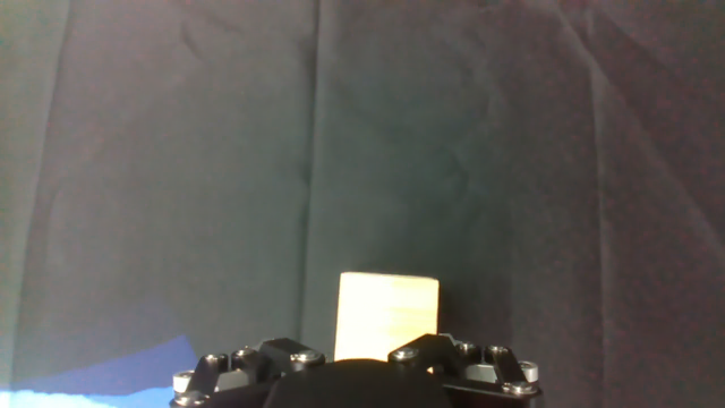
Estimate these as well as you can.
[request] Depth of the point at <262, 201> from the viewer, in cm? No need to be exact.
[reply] Maybe 39cm.
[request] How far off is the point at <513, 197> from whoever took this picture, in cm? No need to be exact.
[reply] Looks like 38cm.
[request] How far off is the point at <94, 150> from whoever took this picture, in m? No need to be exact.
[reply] 0.40m or so.
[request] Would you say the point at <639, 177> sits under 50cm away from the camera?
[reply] Yes.
